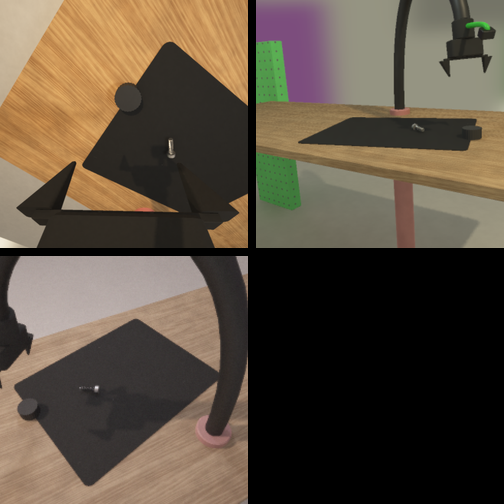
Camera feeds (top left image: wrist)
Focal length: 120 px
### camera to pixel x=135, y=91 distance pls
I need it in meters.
Around 0.252 m.

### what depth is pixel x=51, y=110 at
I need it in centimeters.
Its depth is about 31.8 cm.

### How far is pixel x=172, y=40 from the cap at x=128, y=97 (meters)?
Approximately 0.135 m.

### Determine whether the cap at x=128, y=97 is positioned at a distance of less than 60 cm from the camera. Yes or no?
Yes

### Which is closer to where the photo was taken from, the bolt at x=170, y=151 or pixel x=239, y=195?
The bolt at x=170, y=151 is closer.

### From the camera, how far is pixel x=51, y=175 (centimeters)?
About 44.3 cm.

